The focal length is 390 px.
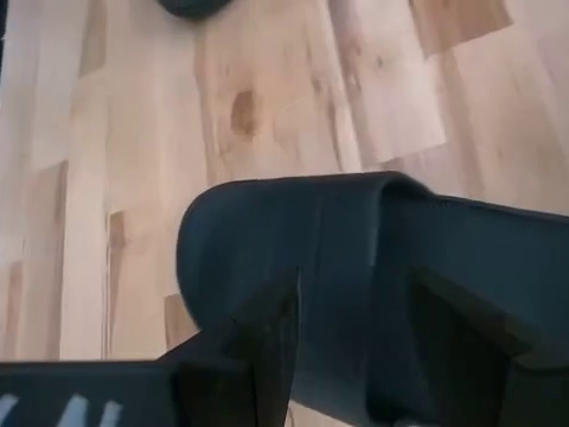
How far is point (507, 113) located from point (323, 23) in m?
0.121

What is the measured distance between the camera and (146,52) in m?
0.298

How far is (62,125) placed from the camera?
1.066 ft

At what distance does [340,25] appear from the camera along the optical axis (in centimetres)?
22.2

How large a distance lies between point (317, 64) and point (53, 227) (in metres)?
0.225

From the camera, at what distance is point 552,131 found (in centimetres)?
15.6

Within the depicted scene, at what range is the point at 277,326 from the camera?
72 mm

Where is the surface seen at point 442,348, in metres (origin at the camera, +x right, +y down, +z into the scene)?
(0.034, 0.029, 0.078)

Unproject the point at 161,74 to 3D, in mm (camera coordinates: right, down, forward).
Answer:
(-87, -100, 284)

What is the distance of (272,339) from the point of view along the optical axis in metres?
0.067

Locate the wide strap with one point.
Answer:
(326, 254)

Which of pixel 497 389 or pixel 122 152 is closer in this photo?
pixel 497 389

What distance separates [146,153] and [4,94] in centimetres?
21.1

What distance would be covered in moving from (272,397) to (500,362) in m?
0.040

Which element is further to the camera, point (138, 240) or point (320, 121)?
point (138, 240)

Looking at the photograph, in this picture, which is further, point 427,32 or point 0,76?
point 0,76

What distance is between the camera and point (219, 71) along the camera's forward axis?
25.8cm

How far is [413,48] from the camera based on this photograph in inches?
7.74
